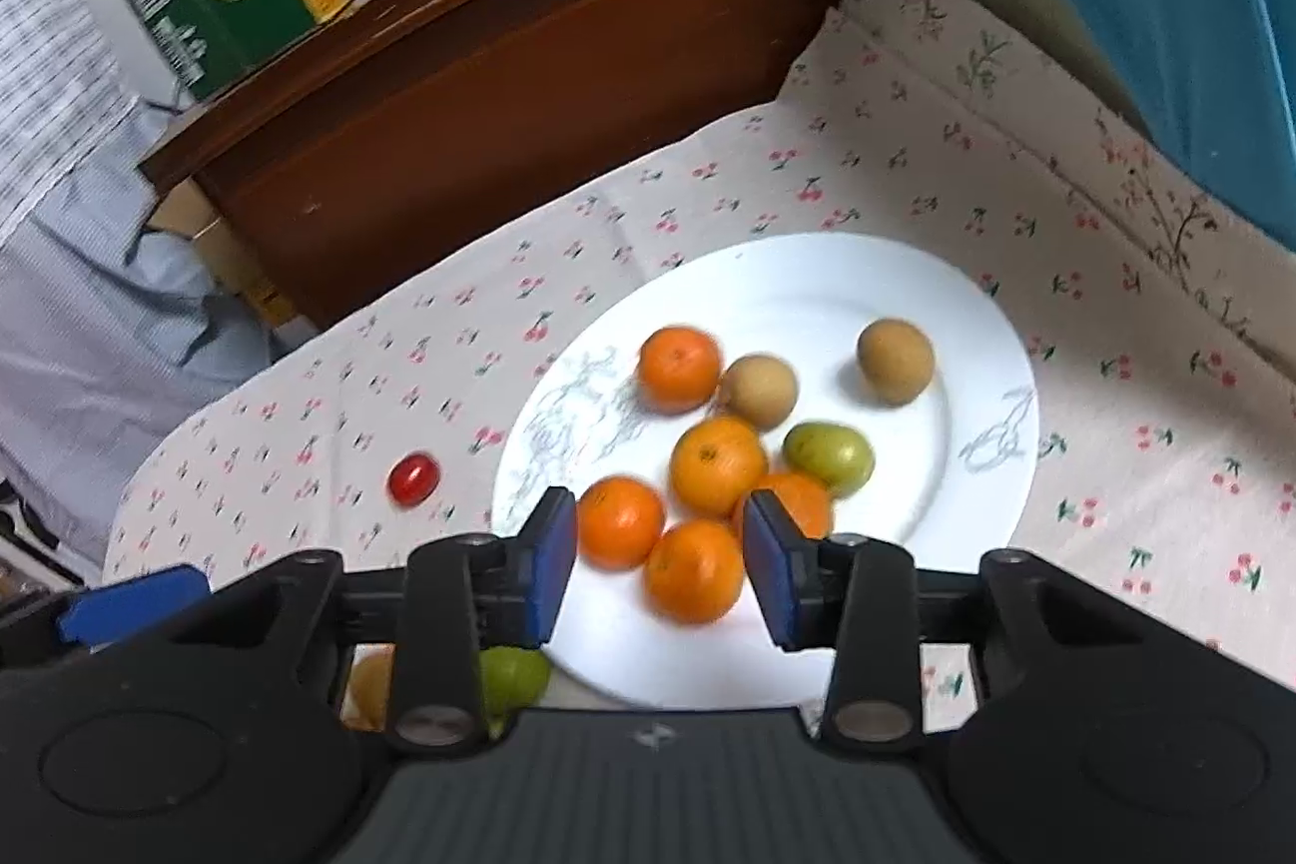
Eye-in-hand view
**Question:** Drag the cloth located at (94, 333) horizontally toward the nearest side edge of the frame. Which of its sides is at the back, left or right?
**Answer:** Right.

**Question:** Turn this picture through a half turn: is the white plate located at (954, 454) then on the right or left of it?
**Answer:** Left.

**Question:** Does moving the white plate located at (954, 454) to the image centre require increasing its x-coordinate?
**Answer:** No.

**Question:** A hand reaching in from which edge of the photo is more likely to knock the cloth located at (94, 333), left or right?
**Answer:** Left.

